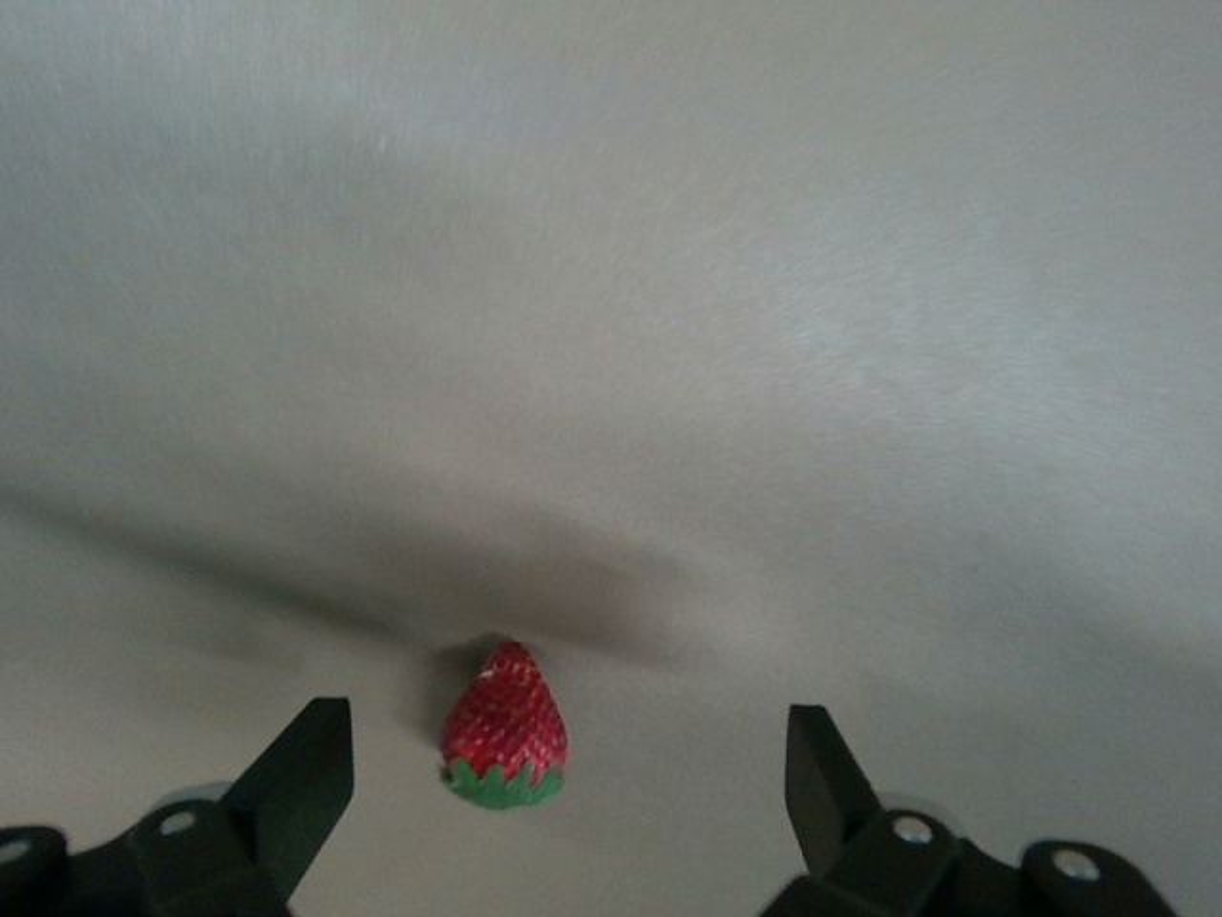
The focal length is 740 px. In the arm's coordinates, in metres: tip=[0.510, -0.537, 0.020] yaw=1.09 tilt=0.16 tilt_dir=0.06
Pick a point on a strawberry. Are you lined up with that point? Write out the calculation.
Strawberry: at (506, 730)
Going straight down, the gripper lands at: (569, 720)
Gap right in the image ≈ -0.014 m
Gap up in the image ≈ 0.005 m
Image right, in the arm's axes = (cos(yaw), sin(yaw)) = (cos(1.09), sin(1.09)) = (0.462, 0.887)
Image up, in the arm's axes = (-sin(yaw), cos(yaw)) = (-0.887, 0.462)
Move = gap right × image right + gap up × image up = -0.014 × (0.462, 0.887) + 0.005 × (-0.887, 0.462) = (-0.011, -0.010) m
New position = tip + move = (0.510, -0.537) + (-0.011, -0.010) = (0.499, -0.547) m
Length of the move = √((-0.011)² + (-0.010)²) = 0.015 m
Lined up (within 0.02 m)? 0.015 < 0.02, so yes
